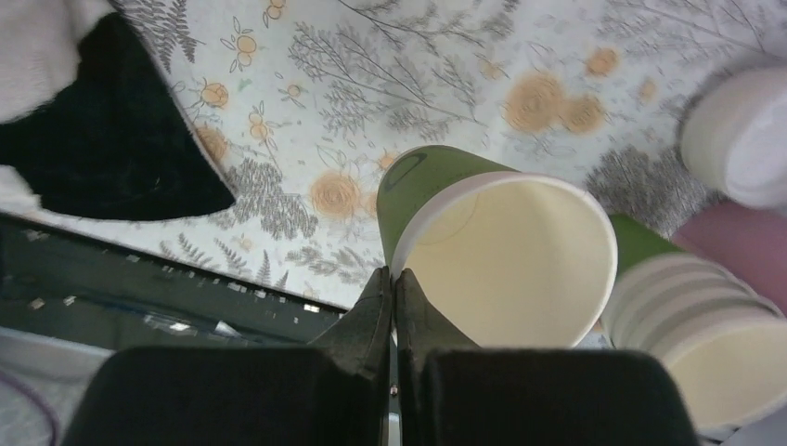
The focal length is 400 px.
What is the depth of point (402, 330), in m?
0.090
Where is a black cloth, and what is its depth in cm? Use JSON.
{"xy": [102, 152], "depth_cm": 27.2}
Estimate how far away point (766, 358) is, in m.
0.223
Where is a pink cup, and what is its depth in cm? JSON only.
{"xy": [733, 234], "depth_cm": 32.5}
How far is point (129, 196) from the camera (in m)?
0.297
